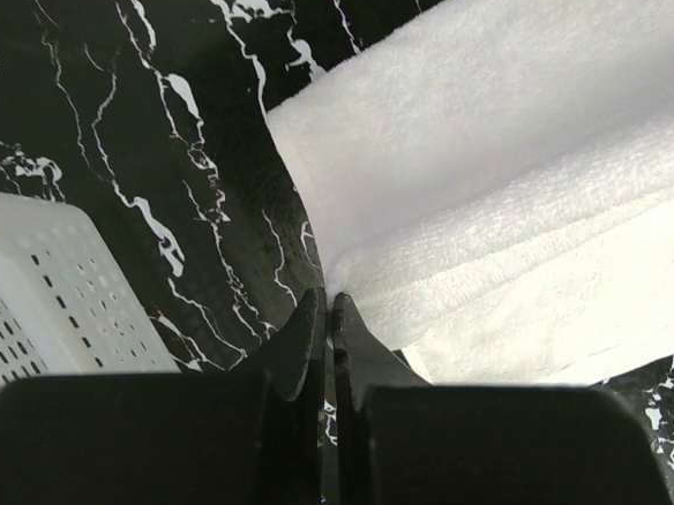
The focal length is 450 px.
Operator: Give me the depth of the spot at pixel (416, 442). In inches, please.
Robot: 1.3 inches or so.
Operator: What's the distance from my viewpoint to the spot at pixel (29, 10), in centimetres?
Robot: 24.4 centimetres, roughly.
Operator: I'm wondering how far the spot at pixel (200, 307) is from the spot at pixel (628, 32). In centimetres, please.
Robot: Around 25.8 centimetres, point to point.
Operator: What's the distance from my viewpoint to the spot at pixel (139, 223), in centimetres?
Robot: It's about 26.7 centimetres away.
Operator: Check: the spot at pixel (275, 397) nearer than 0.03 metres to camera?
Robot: Nope
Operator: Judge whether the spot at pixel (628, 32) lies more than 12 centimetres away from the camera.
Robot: Yep
